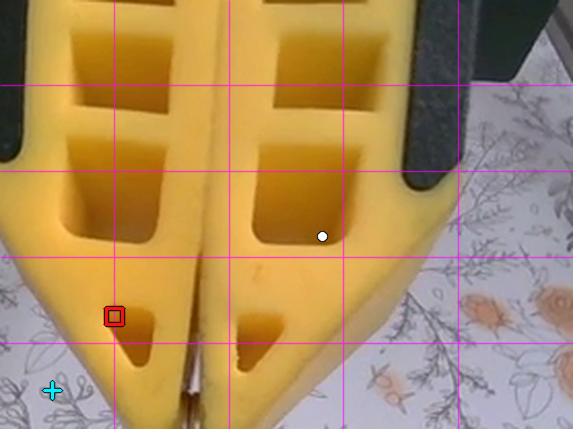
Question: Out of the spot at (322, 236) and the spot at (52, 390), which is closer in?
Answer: the spot at (322, 236)

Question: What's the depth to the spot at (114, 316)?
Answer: ~7.9 cm

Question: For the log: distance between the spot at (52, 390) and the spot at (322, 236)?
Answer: ~25.1 cm

